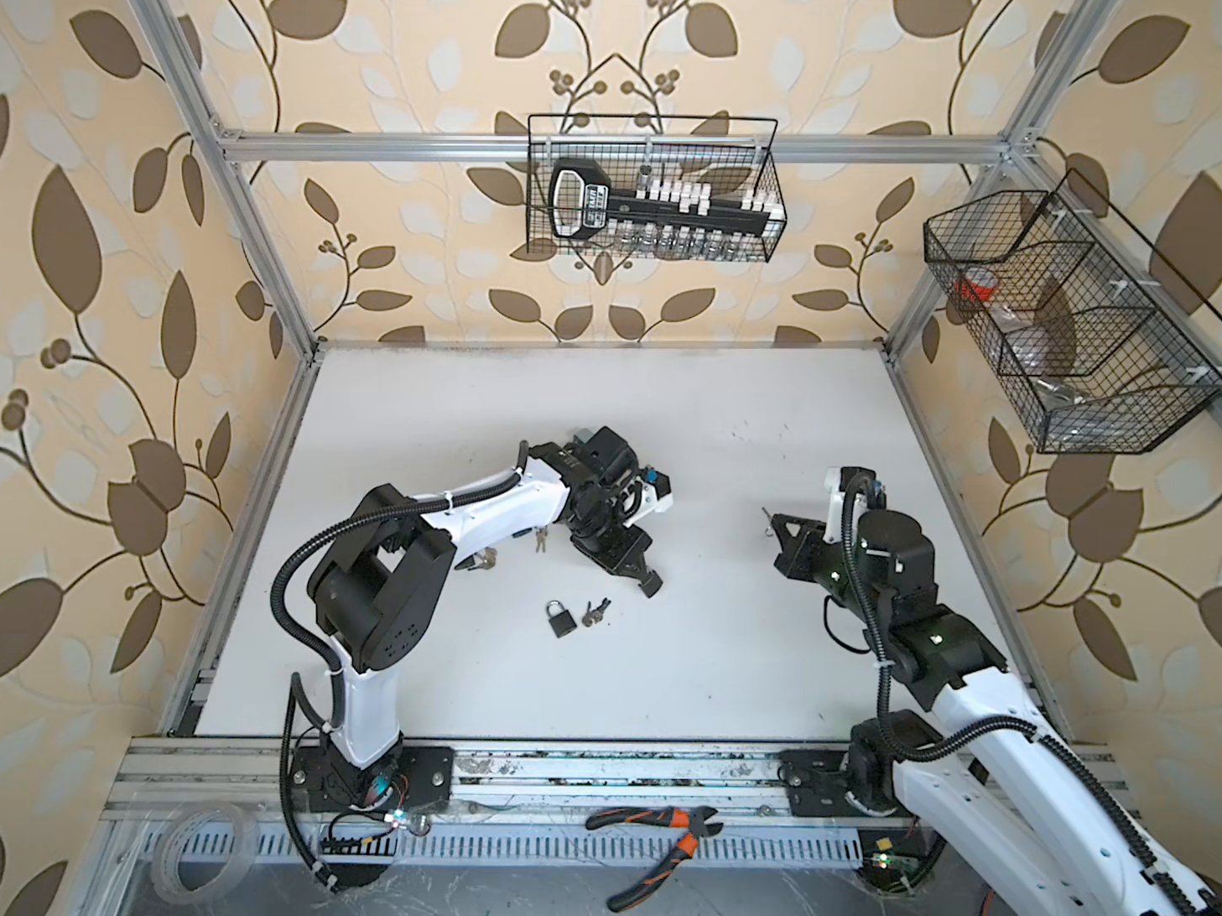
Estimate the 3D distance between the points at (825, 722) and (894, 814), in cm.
11.3
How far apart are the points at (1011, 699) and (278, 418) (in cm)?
115.9
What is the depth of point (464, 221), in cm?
105.4
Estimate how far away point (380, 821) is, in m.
0.721
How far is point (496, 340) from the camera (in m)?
1.268
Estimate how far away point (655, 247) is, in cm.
90.5
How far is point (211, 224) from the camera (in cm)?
94.5
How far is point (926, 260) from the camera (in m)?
0.911
